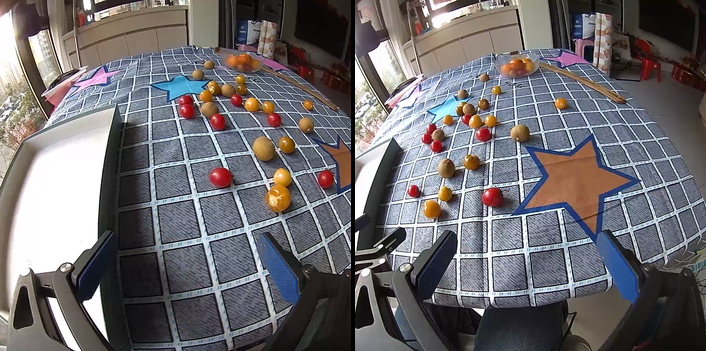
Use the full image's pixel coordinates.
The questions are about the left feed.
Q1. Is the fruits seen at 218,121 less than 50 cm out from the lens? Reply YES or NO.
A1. YES.

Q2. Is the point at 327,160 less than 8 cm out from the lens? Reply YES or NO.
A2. NO.

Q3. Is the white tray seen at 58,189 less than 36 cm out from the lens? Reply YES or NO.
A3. YES.

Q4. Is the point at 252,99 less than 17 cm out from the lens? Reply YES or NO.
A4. NO.

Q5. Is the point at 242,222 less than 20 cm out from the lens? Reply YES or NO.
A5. YES.

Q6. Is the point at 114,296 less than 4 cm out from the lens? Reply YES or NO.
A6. NO.

